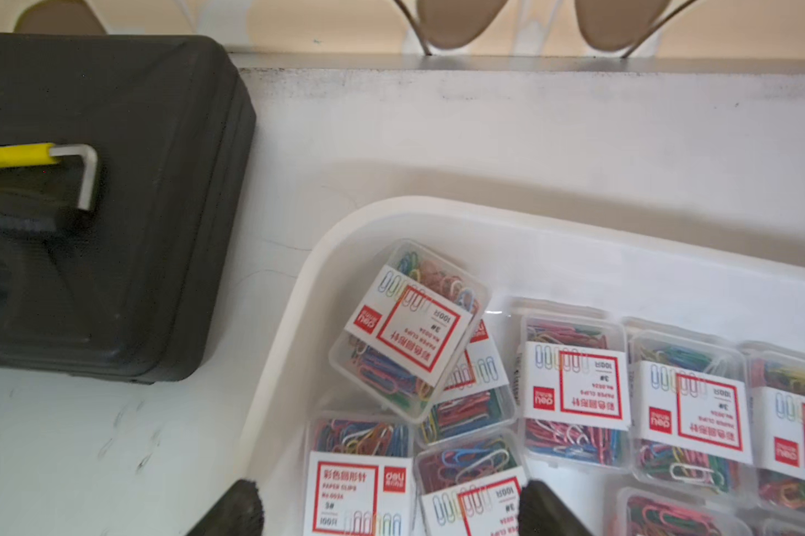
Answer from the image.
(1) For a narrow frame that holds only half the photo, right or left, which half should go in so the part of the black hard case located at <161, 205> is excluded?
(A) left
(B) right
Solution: B
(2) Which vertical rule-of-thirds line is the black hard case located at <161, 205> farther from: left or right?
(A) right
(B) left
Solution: A
